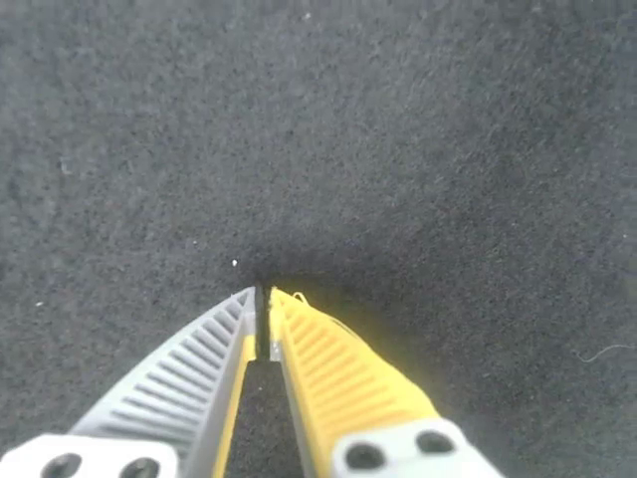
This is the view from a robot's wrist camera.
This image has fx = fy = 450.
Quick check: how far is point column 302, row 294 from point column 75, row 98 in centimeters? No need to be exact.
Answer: 9 cm.
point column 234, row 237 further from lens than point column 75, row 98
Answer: Yes.
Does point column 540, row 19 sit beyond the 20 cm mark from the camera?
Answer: No.
